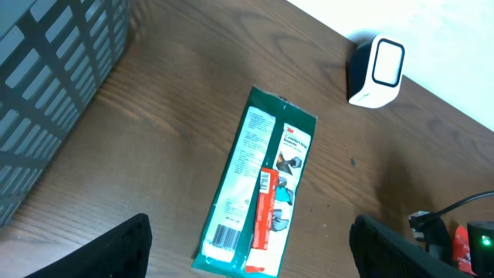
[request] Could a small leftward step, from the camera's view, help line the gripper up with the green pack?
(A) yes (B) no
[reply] (B)
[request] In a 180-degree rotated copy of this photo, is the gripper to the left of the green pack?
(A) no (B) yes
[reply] (A)
